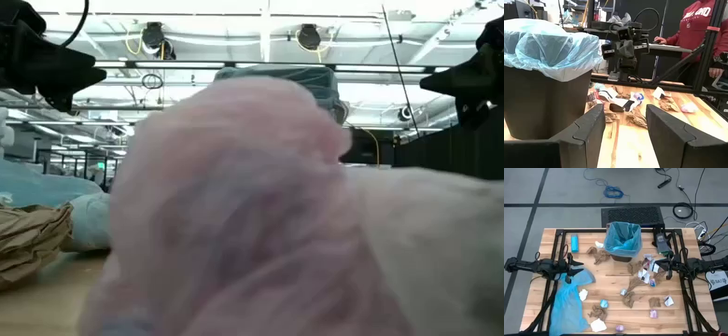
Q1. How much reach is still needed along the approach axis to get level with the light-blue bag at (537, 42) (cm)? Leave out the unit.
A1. 14.0

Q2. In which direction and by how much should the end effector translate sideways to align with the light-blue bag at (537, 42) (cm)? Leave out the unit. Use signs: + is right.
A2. -12.6

